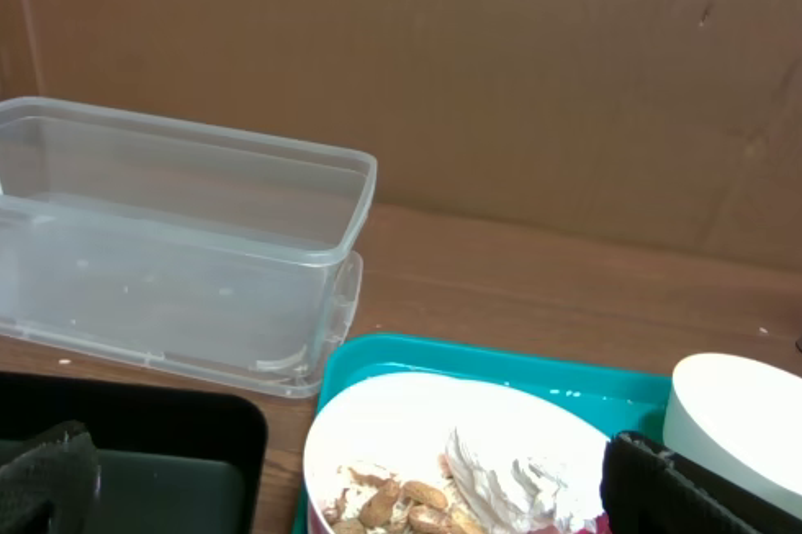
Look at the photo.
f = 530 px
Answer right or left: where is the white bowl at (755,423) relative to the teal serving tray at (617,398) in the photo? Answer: right
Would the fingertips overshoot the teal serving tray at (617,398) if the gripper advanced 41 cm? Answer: yes
